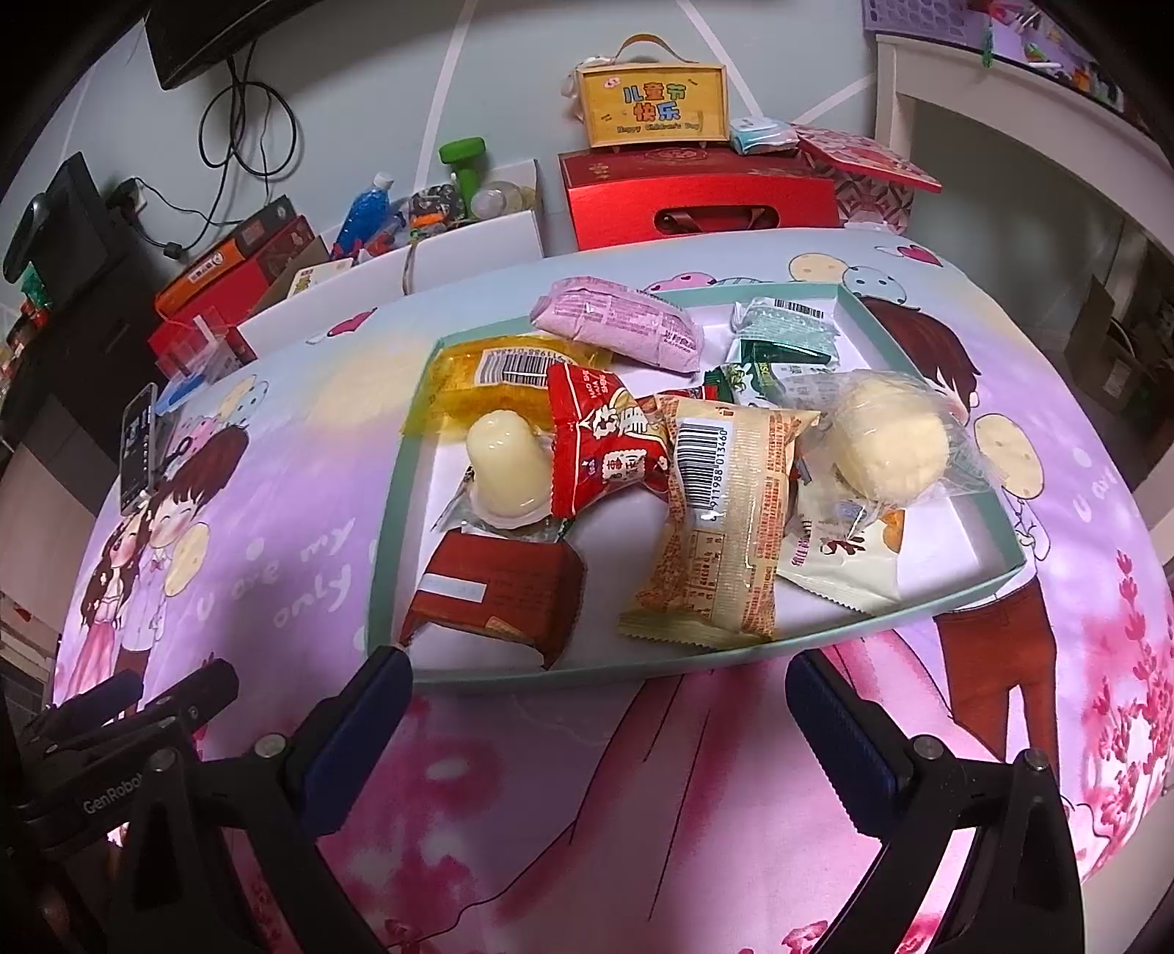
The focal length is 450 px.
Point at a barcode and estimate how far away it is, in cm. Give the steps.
Position in the image: (703, 442)
Edges: (676, 463), (727, 470)
Apparent size = sqrt((727 - 676)**2 + (470 - 463)**2) = 51 px
Real size ~ 1.9 cm
Depth = focal length * real size / apparent size = 450 * 1.9 / 51 = 16.8 cm
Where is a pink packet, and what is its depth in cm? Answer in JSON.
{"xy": [601, 312], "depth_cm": 23.4}
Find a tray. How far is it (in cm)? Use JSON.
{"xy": [960, 551], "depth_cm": 16.9}
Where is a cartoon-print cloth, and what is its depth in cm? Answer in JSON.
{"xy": [674, 816], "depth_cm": 14.0}
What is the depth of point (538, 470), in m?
0.186
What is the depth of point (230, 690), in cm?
13.3
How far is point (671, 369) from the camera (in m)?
0.263
